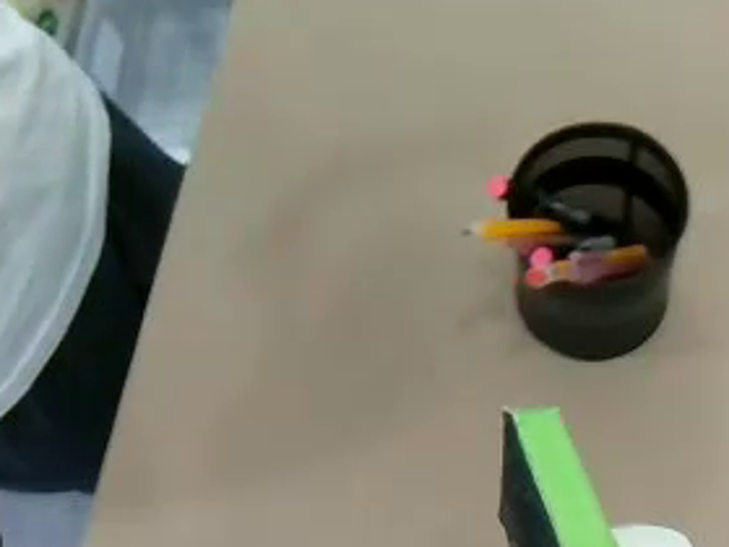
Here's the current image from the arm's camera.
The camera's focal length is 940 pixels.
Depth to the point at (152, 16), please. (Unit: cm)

187.3 centimetres

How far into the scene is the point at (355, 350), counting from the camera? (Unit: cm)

51.7 centimetres

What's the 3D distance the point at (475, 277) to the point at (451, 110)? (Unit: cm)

11.2 centimetres

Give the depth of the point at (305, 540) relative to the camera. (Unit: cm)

47.7 centimetres

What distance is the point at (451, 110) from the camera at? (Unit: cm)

57.0 centimetres

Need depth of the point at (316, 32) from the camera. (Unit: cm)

61.4 centimetres

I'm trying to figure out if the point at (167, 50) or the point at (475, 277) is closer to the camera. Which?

The point at (475, 277)

